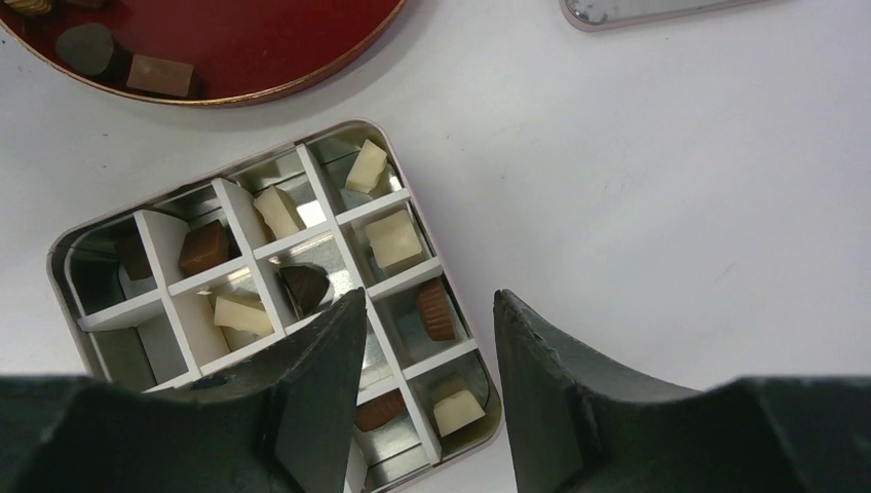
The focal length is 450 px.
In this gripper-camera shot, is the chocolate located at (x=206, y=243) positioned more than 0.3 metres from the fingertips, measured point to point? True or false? false
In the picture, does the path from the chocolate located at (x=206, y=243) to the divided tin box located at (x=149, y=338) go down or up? down
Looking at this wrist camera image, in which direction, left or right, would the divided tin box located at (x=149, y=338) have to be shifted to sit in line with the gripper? right
